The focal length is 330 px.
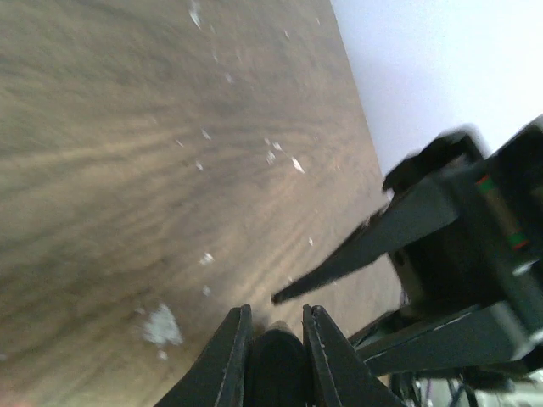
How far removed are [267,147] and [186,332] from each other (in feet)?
0.522

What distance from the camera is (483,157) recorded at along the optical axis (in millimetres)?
138

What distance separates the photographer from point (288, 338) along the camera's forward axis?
7.8 cm

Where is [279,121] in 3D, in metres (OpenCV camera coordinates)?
(0.004, -0.076, 0.300)

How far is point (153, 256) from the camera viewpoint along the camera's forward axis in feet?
0.483

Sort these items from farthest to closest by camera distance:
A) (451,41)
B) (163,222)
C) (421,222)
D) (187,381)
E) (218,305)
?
(451,41), (218,305), (163,222), (421,222), (187,381)

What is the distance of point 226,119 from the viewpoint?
0.735 ft

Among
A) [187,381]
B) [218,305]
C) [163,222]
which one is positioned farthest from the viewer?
[218,305]

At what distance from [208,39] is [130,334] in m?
0.192

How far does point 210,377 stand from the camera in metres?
0.061

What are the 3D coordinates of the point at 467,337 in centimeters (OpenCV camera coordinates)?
(6.9, 4.7, 11.7)

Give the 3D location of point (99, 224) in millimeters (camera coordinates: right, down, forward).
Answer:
(-68, 7, 129)

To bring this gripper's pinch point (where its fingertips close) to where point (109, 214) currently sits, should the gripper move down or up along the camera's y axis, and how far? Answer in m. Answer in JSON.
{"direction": "up", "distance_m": 0.031}

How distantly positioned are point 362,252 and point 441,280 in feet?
0.174

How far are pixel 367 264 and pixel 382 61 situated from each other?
2.132ft

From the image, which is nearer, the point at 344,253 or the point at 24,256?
the point at 24,256

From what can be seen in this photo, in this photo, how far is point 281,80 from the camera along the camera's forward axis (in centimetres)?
32.6

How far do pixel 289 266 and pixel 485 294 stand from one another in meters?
0.145

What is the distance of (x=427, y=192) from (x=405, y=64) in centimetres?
62.5

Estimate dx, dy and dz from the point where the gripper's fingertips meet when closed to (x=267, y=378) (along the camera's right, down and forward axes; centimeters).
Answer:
(-0.2, 0.3, -2.2)

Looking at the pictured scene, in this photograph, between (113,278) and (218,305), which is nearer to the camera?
(113,278)

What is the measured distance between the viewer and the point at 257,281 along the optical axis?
213 millimetres

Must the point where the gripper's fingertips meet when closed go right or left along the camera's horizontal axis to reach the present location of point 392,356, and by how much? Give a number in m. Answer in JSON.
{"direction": "right", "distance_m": 0.042}

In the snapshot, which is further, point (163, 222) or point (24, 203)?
point (163, 222)

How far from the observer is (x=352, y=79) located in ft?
2.106

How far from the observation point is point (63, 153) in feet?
0.400

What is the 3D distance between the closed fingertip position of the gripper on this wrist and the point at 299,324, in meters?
0.162
